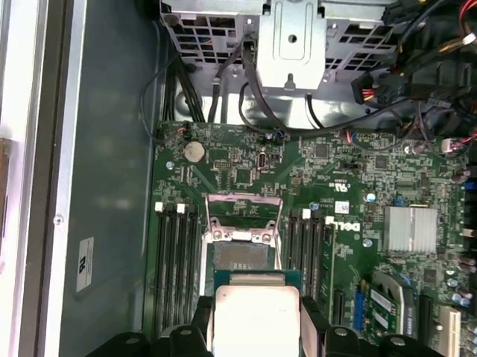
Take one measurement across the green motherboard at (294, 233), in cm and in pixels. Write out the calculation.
Real span ≈ 30.0 cm
Edge pixels: (149, 229), (462, 239)
Span in the image = √((462 − 149)² + (239 − 229)²) = 313 px
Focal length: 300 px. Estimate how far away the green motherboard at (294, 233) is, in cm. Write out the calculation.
Depth = focal length × real span / span in the image = 300 × 30.0 / 313 = 28.8 cm
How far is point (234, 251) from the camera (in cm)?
28.1
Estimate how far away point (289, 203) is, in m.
0.285
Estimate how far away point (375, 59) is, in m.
0.266
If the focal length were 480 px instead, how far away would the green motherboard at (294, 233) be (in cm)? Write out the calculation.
Depth = focal length × real span / span in the image = 480 × 30.0 / 313 = 46.0 cm
